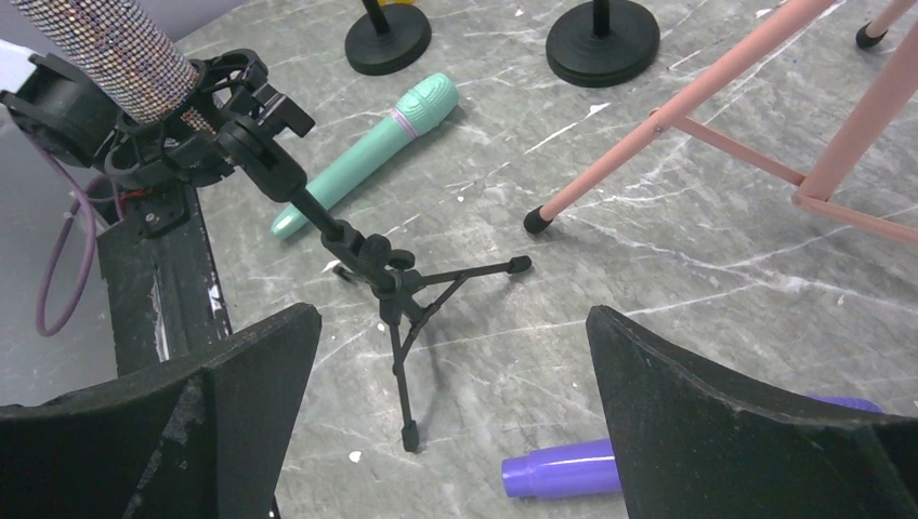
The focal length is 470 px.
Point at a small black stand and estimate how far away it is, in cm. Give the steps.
Pixel: (603, 35)
Edge pixels: (546, 43), (658, 43)
Span in the image = 658 − 546 = 112 px
True span ≈ 11.2 cm
Distance = focal length × true span / span in the image = 470 × 11.2 / 112 = 47.0 cm
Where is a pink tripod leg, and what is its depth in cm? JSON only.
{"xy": [731, 67], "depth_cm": 23.9}
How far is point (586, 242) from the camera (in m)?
0.405
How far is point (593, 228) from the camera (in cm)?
41.0
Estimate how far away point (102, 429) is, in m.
0.064
